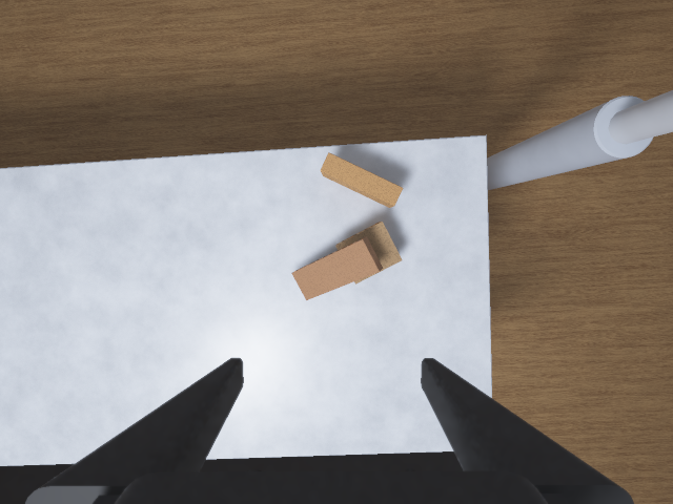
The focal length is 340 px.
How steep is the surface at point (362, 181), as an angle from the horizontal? 0 deg.
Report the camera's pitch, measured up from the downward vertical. 5 deg.
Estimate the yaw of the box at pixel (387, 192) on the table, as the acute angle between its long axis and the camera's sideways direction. 25 deg.
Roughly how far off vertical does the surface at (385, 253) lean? 90 deg.
